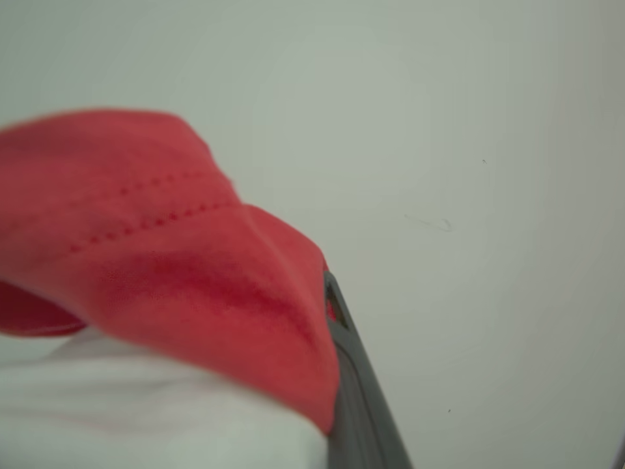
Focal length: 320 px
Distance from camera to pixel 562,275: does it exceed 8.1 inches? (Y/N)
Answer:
Y.
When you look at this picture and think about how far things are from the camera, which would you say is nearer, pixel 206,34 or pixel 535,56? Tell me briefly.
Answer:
It looks like pixel 206,34 is nearer.
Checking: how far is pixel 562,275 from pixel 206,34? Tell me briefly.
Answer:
That's roughly 21.7 inches.
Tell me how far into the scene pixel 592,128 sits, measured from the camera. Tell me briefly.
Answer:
Roughly 17.1 inches.
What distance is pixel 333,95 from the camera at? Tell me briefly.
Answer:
11.9 inches, roughly.
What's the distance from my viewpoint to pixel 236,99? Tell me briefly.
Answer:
I'd estimate 11.3 inches.
